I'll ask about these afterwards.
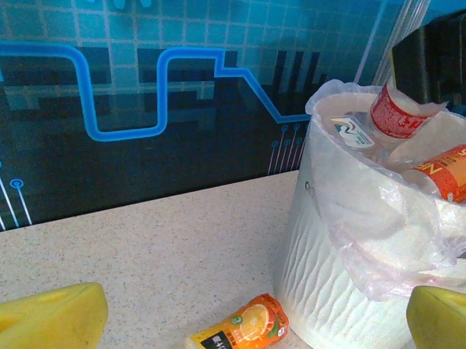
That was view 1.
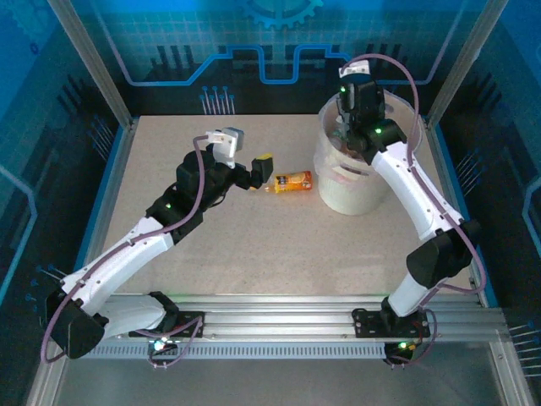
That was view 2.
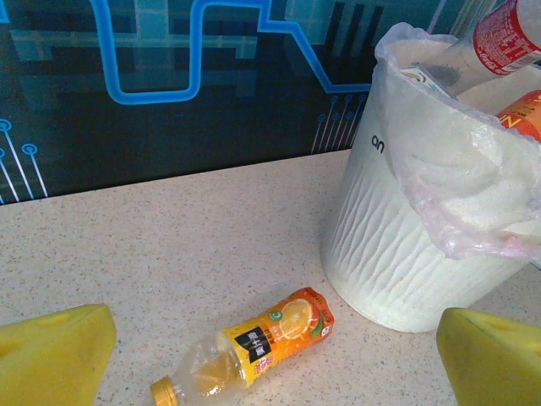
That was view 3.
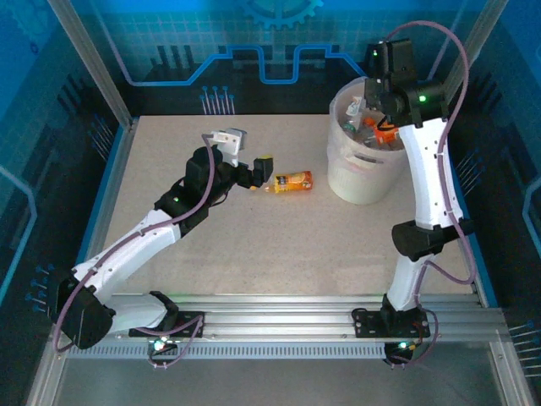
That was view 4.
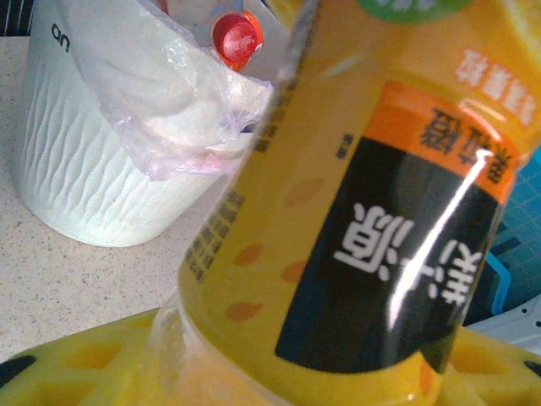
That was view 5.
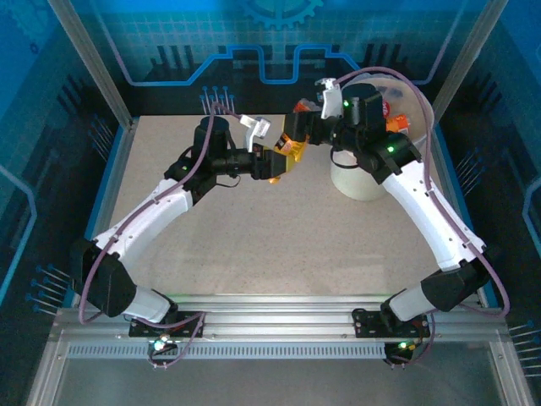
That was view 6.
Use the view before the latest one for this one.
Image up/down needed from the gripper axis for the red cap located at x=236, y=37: up
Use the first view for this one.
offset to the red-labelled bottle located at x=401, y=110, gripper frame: right: 0.148 m / up: 0.002 m / forward: 0.251 m
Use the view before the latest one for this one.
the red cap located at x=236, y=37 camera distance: 0.229 m
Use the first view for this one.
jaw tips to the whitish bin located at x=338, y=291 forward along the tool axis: 0.177 m
